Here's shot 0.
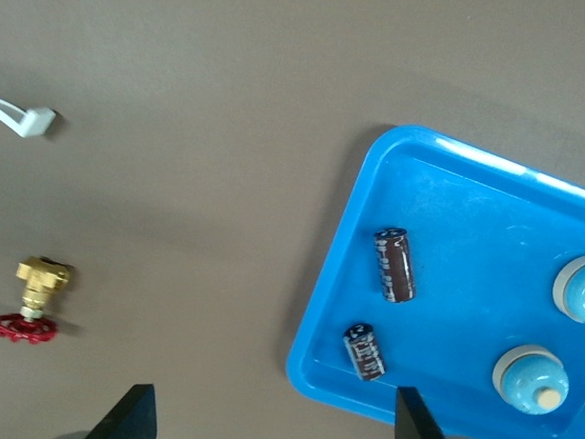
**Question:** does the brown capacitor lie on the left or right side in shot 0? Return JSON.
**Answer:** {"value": "right"}

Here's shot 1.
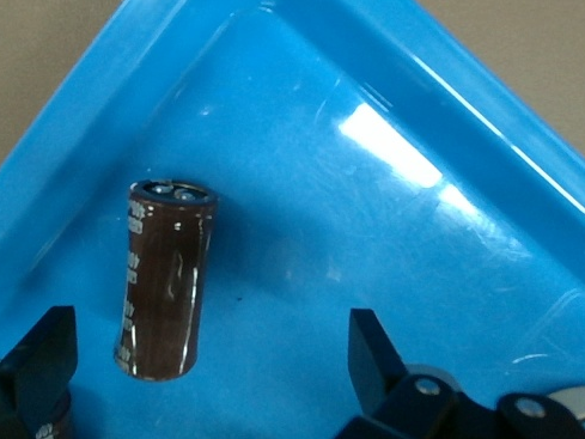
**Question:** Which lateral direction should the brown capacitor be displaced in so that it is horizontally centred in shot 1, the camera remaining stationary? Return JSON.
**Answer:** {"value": "right"}

